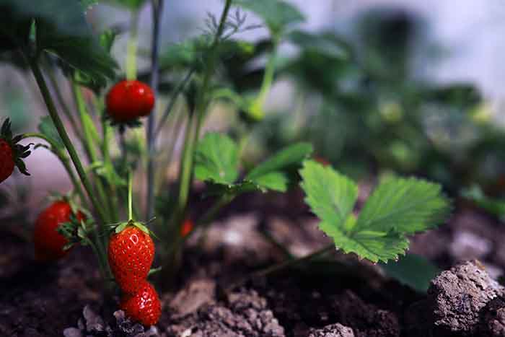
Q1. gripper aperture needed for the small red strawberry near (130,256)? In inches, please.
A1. Just about 0.8 inches.

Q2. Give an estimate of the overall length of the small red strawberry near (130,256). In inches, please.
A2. Estimated 1.2 inches.

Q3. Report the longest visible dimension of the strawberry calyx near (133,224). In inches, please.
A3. Estimated 0.8 inches.

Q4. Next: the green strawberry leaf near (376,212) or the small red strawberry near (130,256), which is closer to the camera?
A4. Looks like the small red strawberry.

